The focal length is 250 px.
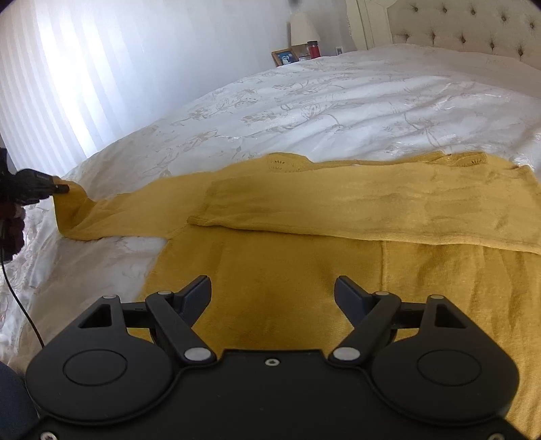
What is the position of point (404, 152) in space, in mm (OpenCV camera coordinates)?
(170, -89, 288)

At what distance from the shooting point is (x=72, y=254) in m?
0.292

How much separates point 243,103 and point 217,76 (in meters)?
1.019

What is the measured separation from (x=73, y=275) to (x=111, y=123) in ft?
4.052

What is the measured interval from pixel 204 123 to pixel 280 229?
1.430ft

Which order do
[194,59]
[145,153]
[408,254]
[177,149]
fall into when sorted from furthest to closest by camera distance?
[194,59] > [145,153] > [177,149] > [408,254]

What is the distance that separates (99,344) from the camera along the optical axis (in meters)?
0.051

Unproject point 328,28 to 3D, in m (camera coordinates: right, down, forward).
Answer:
(0.378, -1.300, 1.321)

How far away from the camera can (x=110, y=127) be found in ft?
3.688

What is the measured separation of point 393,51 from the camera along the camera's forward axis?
77.3 centimetres

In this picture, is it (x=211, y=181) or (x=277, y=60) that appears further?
(x=277, y=60)

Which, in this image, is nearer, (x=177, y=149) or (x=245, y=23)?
(x=177, y=149)

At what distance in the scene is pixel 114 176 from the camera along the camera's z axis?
47.0 cm

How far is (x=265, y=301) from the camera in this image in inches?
6.76

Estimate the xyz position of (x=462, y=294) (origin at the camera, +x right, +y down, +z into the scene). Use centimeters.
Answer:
(12.5, 4.9, 12.7)

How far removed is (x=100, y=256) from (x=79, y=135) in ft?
4.133

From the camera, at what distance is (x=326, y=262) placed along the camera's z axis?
0.604 feet

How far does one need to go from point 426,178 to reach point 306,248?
15.0 centimetres

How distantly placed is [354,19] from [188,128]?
1.291 meters

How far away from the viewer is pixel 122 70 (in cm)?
102.5

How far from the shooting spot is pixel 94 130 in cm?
107.8

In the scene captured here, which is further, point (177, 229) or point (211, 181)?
point (211, 181)

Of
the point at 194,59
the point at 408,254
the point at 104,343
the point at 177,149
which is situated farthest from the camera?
the point at 194,59
